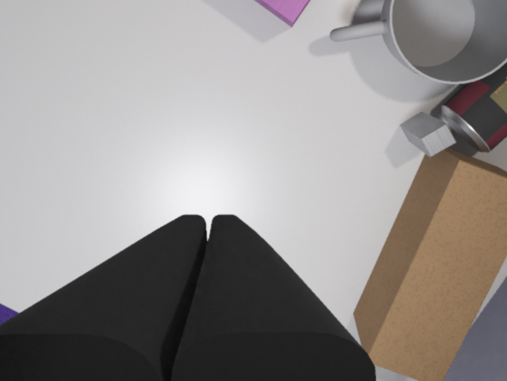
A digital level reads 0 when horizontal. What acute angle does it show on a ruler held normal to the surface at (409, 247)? ~0 deg
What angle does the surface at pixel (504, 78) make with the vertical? ~53 deg
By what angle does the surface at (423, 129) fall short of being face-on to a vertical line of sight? ~90 deg
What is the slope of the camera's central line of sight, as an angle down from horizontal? ~74 deg
